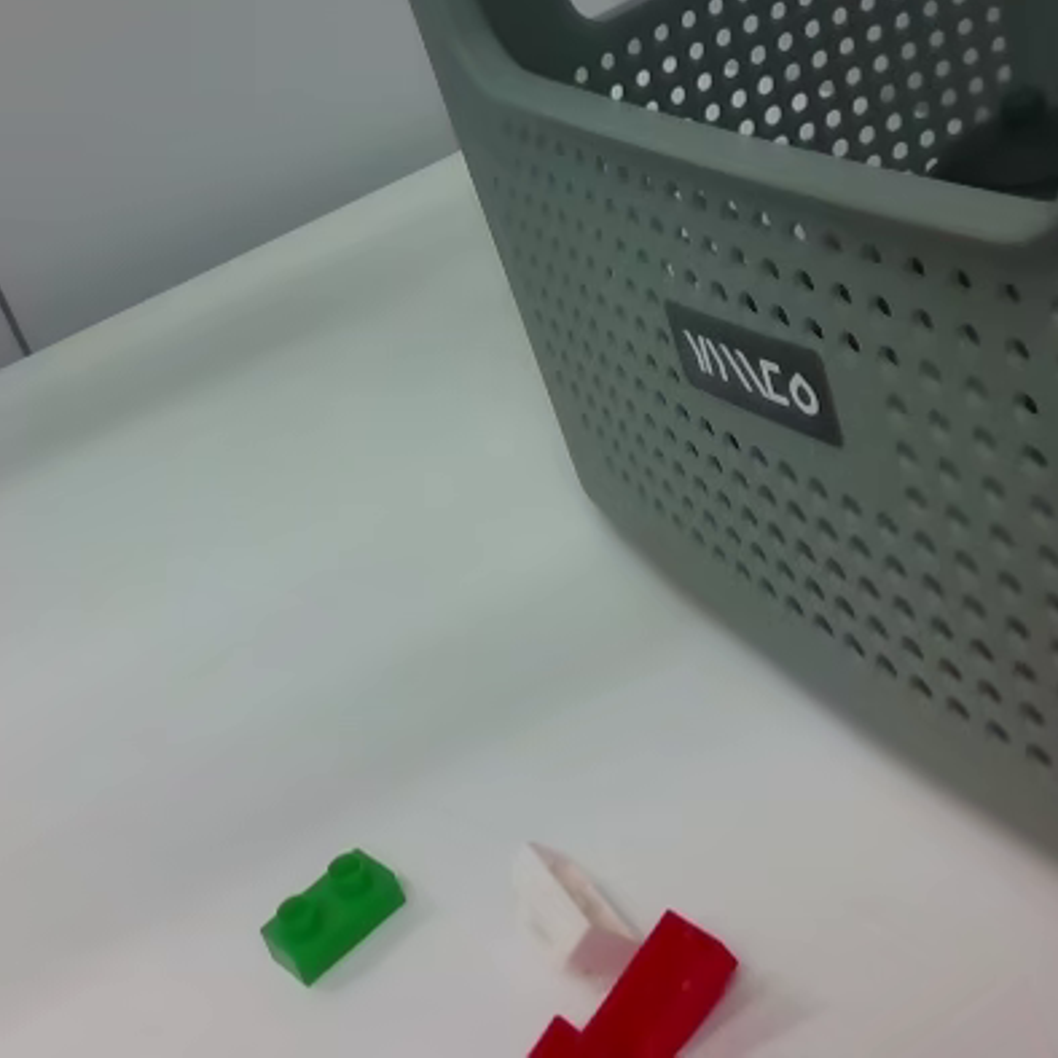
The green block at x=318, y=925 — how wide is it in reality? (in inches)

0.7 in

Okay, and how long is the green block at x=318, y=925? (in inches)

1.3 in

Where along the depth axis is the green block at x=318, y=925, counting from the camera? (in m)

0.375 m

